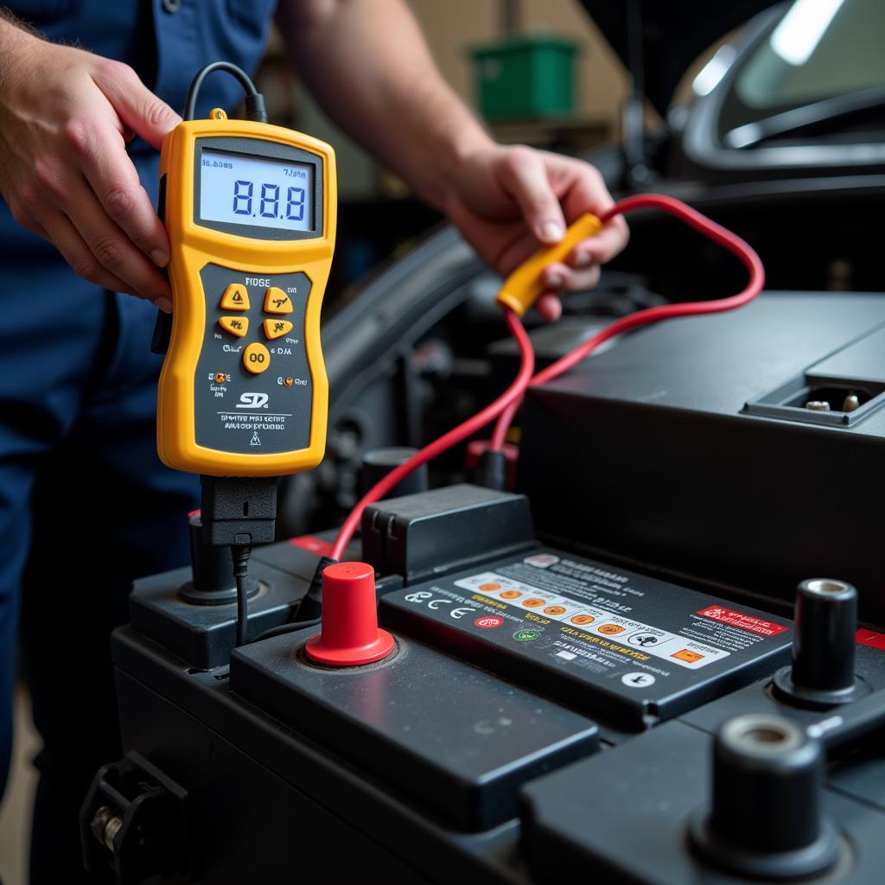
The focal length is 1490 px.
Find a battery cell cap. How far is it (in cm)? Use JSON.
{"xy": [348, 619], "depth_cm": 67.0}
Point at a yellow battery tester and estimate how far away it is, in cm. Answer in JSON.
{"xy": [243, 315], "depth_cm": 71.2}
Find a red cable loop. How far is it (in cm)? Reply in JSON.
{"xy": [572, 357], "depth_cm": 90.2}
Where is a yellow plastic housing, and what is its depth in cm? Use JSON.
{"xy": [194, 305], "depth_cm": 70.0}
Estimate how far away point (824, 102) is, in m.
1.291
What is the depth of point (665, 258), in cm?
133.8
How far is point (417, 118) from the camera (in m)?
1.074
